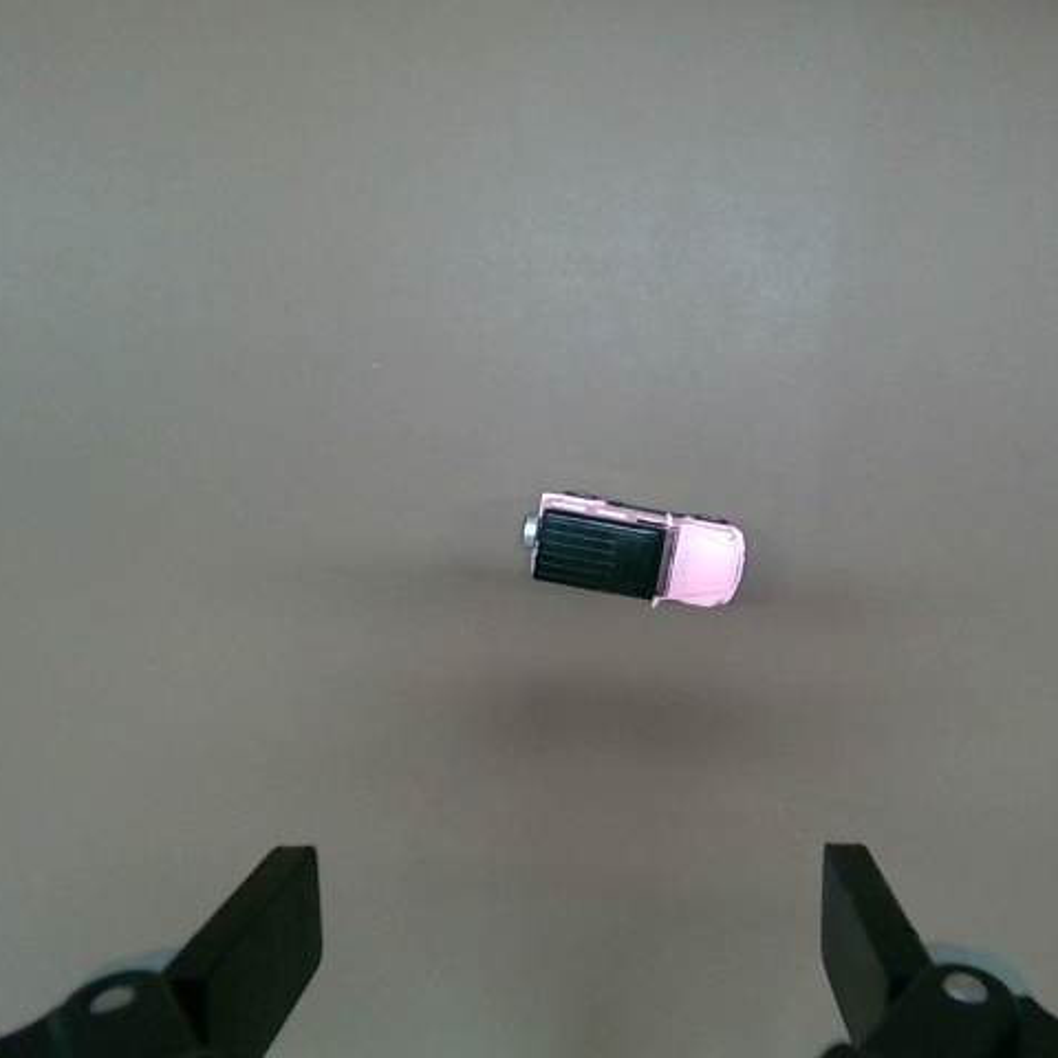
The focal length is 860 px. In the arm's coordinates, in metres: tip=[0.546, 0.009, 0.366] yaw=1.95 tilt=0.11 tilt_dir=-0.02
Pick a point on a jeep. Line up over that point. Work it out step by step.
Jeep: pixel (640, 554)
Spot straight below the gripper: (631, 547)
Offset right in the image ≈ 0.005 m
Offset up in the image ≈ -0.004 m
Image right, in the arm's axes = (cos(yaw), sin(yaw)) = (cos(1.95), sin(1.95)) = (-0.370, 0.929)
Image up, in the arm's axes = (-sin(yaw), cos(yaw)) = (-0.929, -0.370)
Move = offset right × image right + offset up × image up = 0.005 × (-0.370, 0.929) + (-0.004) × (-0.929, -0.370) = (0.002, 0.006) m
Goal = tip + move = (0.546, 0.009) + (0.002, 0.006) = (0.548, 0.015) m
Length of the move = √(0.002² + 0.006²) = 0.006 m
Lined up before the move (within 0.02 m)? 0.006 < 0.02, so yes
